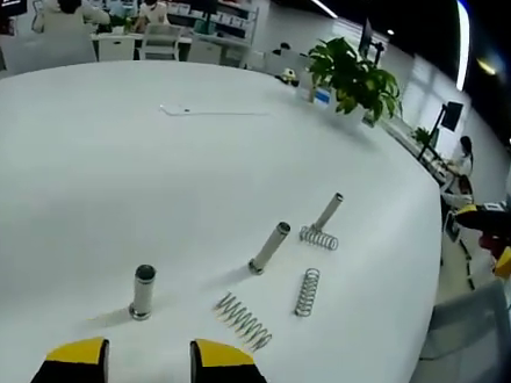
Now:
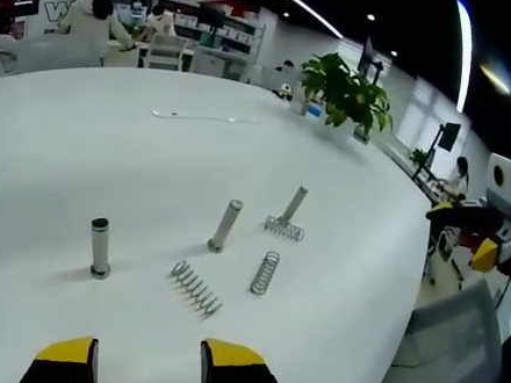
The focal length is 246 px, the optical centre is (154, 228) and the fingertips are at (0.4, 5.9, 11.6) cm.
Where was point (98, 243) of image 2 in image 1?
[141, 293]
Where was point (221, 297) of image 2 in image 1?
[268, 325]
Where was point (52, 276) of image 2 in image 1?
[90, 321]
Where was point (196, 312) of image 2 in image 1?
[246, 344]
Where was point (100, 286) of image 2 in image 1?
[143, 328]
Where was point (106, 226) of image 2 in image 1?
[152, 277]
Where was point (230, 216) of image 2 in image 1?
[275, 240]
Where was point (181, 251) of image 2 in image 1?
[223, 277]
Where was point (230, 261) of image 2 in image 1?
[271, 283]
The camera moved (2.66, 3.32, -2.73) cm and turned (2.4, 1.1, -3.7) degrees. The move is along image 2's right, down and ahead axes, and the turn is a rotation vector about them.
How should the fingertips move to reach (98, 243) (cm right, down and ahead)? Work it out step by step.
Same point in image 1: (141, 293)
Lens distortion: small
Corrected for the turn = (141, 293) rotated by (-2.4, -1.1, 3.7) degrees = (132, 303)
Shift in y = 303 - 243 = 60 px
Pixels from centre = 303 - 228 = 75 px
Depth = (focal length * move down - pixels from centre * move ahead) / shift = (246 * 3.32 - 75 * (-2.73)) / 60 = (816.72 - (-204.75)) / 60 = 1021.47 / 60 = 17.0 cm
Right of the camera = (x - centre x) * depth / focal length = (98 - 154) * 17.0 / 246 = -3.9 cm
Down from the camera = (y - centre y) * depth / focal length = (243 - 228) * 17.0 / 246 = 1.0 cm
Offset = (right, down, depth) - fingertips = (-3.9, 1.0, 17.0) - (0.4, 5.9, 11.6) = (-4.3, -4.9, 5.4) cm
Between the fingers? no
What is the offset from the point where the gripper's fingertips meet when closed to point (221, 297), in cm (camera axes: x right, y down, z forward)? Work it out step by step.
Same point in image 1: (268, 325)
Lens distortion: too large to triangulate
Depth ~ 20.1 cm
Right of the camera ~ 5.8 cm
Down from the camera ~ 5.9 cm
Offset = (right, down, depth) - fingertips = (5.8, 5.9, 20.1) - (0.4, 5.9, 11.6) = (5.4, 0.0, 8.5) cm
Between the fingers? no
